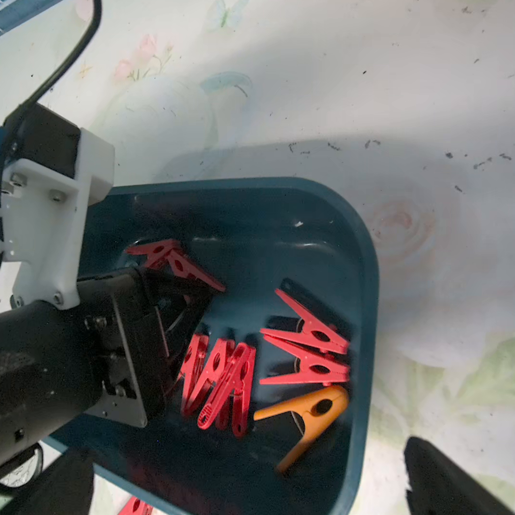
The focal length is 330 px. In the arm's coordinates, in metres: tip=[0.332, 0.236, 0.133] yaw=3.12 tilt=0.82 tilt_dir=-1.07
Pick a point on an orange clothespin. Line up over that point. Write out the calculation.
Orange clothespin: pixel (307, 404)
Where the gripper would land: (330, 405)
Error right in the image ≈ -0.013 m
Error up in the image ≈ 0.000 m
Image right, in the arm's axes = (cos(yaw), sin(yaw)) = (cos(3.12), sin(3.12)) = (-1.000, 0.022)
Image up, in the arm's axes = (-sin(yaw), cos(yaw)) = (-0.022, -1.000)
Move = error right * image right + error up * image up = -0.013 * (-1.000, 0.022) + 0.000 * (-0.022, -1.000) = (0.013, 0.000) m
Goal = tip + move = (0.332, 0.236) + (0.013, 0.000) = (0.345, 0.236) m
Distance to move = sqrt(0.013^2 + 0.000^2) = 0.013 m
Lined up to begin with (within 0.02 m)? 0.013 < 0.02, so yes
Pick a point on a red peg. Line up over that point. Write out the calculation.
Red peg: pixel (319, 370)
Where the gripper would land: (330, 405)
Error right in the image ≈ -0.006 m
Error up in the image ≈ 0.018 m
Image right, in the arm's axes = (cos(yaw), sin(yaw)) = (cos(3.12), sin(3.12)) = (-1.000, 0.022)
Image up, in the arm's axes = (-sin(yaw), cos(yaw)) = (-0.022, -1.000)
Move = error right * image right + error up * image up = -0.006 * (-1.000, 0.022) + 0.018 * (-0.022, -1.000) = (0.006, -0.018) m
Goal = tip + move = (0.332, 0.236) + (0.006, -0.018) = (0.338, 0.218) m
Distance to move = sqrt(0.006^2 + (-0.018)^2) = 0.019 m
Lined up to begin with (within 0.02 m)? 0.019 < 0.02, so yes
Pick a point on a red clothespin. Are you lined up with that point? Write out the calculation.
Red clothespin: pixel (133, 512)
Where the gripper would land: (330, 405)
Error right in the image ≈ -0.149 m
Error up in the image ≈ -0.081 m
Image right, in the arm's axes = (cos(yaw), sin(yaw)) = (cos(3.12), sin(3.12)) = (-1.000, 0.022)
Image up, in the arm's axes = (-sin(yaw), cos(yaw)) = (-0.022, -1.000)
Move = error right * image right + error up * image up = -0.149 * (-1.000, 0.022) + (-0.081) * (-0.022, -1.000) = (0.151, 0.078) m
Goal = tip + move = (0.332, 0.236) + (0.151, 0.078) = (0.483, 0.314) m
Distance to move = sqrt(0.151^2 + 0.078^2) = 0.170 m
Lined up (within 0.02 m)? 0.170 >= 0.02, so no
